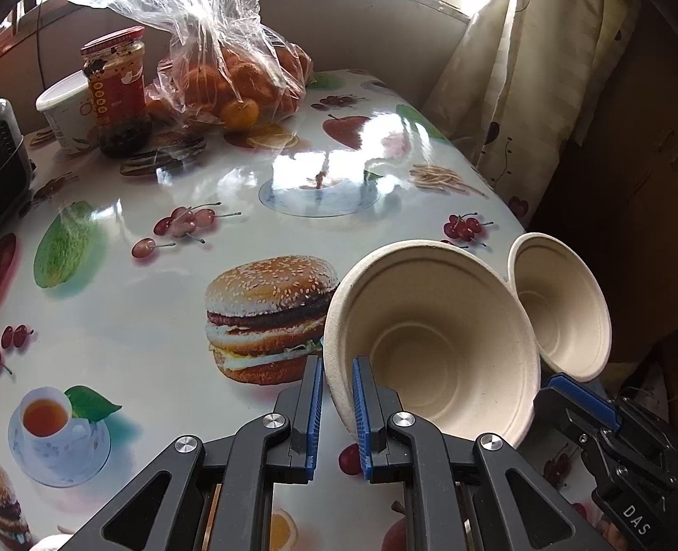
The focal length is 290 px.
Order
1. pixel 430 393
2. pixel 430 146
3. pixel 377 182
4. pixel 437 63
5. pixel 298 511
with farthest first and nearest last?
1. pixel 437 63
2. pixel 430 146
3. pixel 377 182
4. pixel 430 393
5. pixel 298 511

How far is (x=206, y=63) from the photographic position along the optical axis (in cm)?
20.9

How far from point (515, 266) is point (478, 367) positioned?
0.298 ft

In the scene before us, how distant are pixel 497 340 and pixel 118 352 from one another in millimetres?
231

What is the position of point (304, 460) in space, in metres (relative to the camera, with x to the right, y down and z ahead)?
(-0.009, 0.050, 0.066)

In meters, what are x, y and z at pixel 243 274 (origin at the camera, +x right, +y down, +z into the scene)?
(-0.062, -0.001, 0.179)

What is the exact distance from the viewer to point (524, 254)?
20.0 cm

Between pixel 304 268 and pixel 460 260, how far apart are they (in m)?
0.101

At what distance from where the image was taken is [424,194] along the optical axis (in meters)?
0.268

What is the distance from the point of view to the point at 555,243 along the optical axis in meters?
0.203

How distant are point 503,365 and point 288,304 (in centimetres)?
13.8

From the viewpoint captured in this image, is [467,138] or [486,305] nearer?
[486,305]

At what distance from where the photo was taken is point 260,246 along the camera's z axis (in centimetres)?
19.4

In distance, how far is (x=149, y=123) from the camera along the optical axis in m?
0.224

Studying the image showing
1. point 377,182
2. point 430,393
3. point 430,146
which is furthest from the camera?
point 430,146

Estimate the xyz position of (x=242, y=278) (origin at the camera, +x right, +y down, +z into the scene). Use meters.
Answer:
(-0.063, 0.001, 0.178)

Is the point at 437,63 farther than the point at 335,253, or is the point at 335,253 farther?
the point at 437,63

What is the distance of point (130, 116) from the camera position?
19.2cm

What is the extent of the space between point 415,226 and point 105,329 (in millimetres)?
251

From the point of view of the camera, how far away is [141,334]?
0.461 feet

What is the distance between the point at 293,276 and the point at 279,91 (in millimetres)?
208

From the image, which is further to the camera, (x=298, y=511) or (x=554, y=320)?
(x=554, y=320)

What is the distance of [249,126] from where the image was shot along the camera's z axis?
262 millimetres
